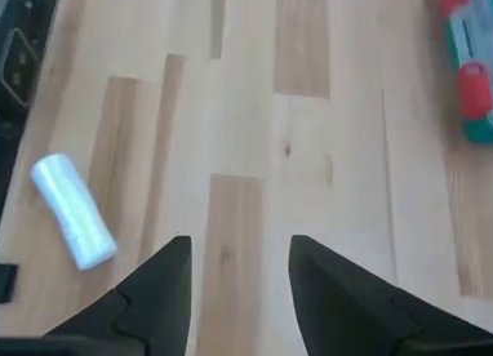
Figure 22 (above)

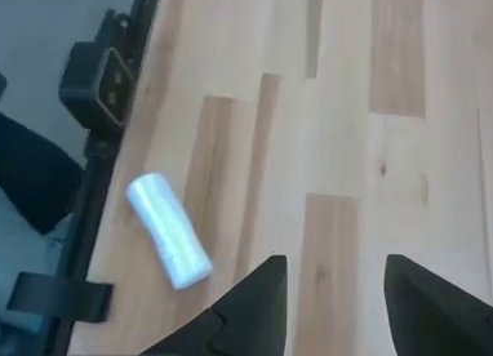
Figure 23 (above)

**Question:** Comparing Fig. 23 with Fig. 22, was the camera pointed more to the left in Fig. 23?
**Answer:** Yes

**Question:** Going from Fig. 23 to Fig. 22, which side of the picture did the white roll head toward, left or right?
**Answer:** Left

